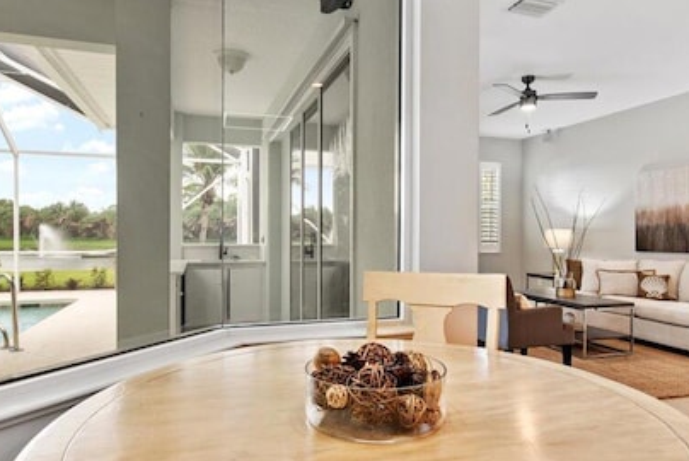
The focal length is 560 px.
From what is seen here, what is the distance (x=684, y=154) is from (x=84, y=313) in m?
6.29

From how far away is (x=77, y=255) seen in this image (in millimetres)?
1801

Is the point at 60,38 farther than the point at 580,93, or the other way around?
the point at 580,93

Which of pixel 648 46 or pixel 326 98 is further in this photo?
pixel 648 46

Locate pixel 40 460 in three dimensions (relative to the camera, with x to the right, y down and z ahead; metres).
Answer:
(-0.42, 0.32, 0.77)

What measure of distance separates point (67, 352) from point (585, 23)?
13.1 feet

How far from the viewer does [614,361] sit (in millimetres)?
4731

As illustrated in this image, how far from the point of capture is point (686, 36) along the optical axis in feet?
14.2

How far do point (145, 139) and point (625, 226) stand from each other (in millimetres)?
6398

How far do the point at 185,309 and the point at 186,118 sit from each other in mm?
756

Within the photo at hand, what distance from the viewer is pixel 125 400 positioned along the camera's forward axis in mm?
1052

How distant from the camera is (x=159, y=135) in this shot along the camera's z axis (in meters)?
2.14

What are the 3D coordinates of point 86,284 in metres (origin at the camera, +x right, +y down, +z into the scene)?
(-0.83, 0.18, 1.80)

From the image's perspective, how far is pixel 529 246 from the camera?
8.39m

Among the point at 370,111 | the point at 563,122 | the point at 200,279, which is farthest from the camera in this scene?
the point at 563,122

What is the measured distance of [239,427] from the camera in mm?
913

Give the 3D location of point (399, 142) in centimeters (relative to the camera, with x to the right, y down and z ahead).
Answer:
(26, -40, 258)

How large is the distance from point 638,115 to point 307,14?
5.36m

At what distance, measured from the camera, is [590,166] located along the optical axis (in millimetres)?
7360

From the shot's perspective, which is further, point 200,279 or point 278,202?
point 278,202

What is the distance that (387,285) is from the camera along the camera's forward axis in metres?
1.85

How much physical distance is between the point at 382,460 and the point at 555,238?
6998 mm

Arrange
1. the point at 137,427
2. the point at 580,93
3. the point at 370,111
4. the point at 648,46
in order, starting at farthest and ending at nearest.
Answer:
the point at 580,93 → the point at 648,46 → the point at 370,111 → the point at 137,427
